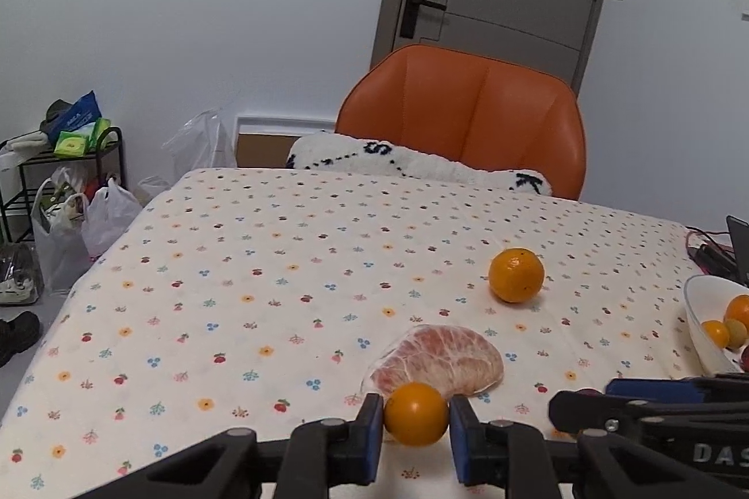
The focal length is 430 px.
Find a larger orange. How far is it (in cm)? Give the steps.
Pixel: (516, 274)
Edges: (516, 248), (516, 304)
Span in the image = 304 - 248 = 56 px
Physical span ≈ 3.9 cm
Depth = focal length × physical span / span in the image = 430 × 3.9 / 56 = 29.9 cm
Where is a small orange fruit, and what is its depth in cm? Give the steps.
Pixel: (416, 414)
Edges: (416, 382), (416, 447)
Span in the image = 447 - 382 = 65 px
Physical span ≈ 2.4 cm
Depth = focal length × physical span / span in the image = 430 × 2.4 / 65 = 15.9 cm
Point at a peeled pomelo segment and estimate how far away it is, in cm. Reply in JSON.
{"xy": [439, 358], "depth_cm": 21.7}
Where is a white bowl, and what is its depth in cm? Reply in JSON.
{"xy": [704, 287], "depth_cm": 32.1}
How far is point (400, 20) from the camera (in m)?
1.339
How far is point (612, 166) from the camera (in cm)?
143.4
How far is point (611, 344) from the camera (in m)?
0.282
